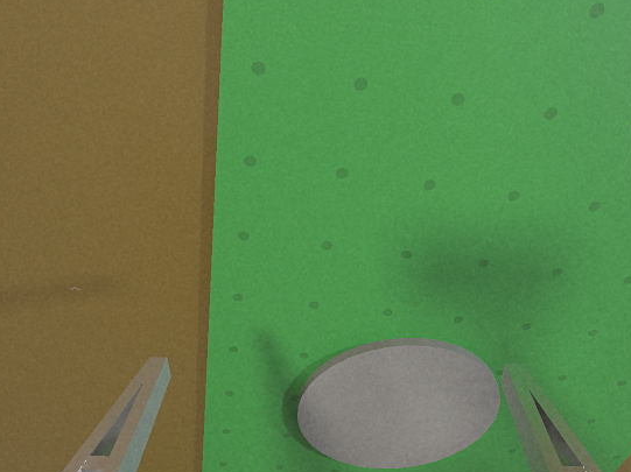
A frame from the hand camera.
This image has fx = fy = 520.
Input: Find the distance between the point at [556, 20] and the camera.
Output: 5.2 in
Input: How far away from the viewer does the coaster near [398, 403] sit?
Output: 8.5 in
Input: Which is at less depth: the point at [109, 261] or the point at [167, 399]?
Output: The point at [109, 261]
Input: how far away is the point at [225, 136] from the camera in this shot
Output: 5.8 in
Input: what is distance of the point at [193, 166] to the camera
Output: 6.2 in
